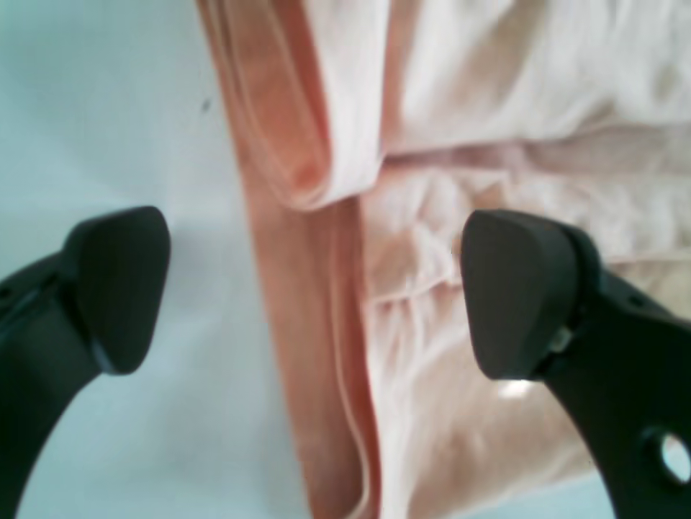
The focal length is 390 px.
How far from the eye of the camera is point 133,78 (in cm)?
11.5

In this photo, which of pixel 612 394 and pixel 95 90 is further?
pixel 95 90

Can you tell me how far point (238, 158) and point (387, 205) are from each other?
0.049 metres

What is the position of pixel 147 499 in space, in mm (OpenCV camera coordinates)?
(-64, 77, 120)

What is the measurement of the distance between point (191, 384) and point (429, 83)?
0.122m

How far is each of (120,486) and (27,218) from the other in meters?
0.088

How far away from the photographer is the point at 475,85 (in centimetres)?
13.1

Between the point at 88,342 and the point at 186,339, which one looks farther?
the point at 186,339

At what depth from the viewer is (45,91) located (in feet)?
0.362

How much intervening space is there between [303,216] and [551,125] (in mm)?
81

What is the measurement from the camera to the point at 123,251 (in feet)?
0.266

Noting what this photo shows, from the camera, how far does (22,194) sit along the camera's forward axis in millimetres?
110

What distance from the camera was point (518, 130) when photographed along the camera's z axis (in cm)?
12.3

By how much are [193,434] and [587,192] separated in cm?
14.9

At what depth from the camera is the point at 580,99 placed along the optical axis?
0.123 meters

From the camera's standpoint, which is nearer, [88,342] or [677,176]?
[88,342]

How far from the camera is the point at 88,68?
112 mm

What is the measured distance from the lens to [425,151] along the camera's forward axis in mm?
127

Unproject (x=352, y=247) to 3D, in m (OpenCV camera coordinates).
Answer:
(0.002, -0.004, 0.128)

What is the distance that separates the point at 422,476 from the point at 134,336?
9.5cm

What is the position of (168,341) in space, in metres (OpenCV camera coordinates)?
(-0.056, 0.026, 0.120)
